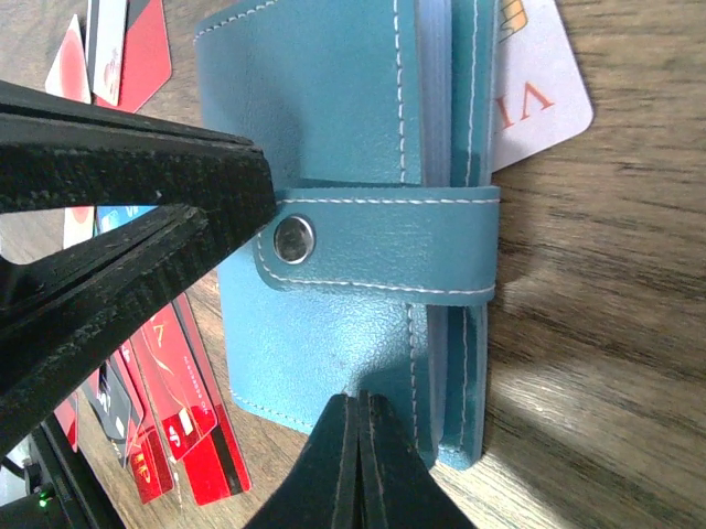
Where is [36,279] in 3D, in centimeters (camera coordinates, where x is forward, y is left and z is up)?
(9.2, 6.8, -0.3)

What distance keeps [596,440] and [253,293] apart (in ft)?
0.259

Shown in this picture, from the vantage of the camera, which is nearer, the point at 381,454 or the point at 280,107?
the point at 381,454

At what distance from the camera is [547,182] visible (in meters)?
0.081

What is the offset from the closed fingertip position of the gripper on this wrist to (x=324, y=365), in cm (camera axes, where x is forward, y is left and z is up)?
(0.1, 0.7, 1.2)

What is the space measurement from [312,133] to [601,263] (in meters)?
0.059

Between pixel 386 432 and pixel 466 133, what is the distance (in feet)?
0.187

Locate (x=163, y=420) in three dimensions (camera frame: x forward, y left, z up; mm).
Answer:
(212, 93, -78)

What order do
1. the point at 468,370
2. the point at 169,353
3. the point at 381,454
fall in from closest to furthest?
the point at 381,454 → the point at 468,370 → the point at 169,353

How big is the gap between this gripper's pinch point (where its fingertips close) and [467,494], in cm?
3.2

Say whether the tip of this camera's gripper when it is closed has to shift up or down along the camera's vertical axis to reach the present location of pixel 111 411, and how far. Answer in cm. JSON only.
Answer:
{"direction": "down", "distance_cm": 5.7}

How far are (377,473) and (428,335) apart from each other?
29 millimetres

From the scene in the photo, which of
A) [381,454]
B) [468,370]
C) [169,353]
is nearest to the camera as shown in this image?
[381,454]

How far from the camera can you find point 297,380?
0.335ft

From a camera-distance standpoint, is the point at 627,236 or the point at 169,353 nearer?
the point at 627,236

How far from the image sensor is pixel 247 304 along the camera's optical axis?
0.354 ft

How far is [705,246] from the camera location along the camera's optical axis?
0.217 ft

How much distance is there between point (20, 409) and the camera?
0.240ft

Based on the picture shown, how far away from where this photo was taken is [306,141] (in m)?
0.088

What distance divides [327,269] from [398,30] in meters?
0.045

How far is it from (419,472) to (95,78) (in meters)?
0.261

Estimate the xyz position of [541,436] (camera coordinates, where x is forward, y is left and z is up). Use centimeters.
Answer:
(8.6, -3.8, -3.5)

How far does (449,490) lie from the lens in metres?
0.102

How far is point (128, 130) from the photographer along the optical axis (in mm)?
73

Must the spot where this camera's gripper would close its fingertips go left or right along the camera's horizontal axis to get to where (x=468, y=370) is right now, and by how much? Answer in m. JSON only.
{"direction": "right", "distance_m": 0.023}

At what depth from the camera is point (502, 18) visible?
3.30 inches
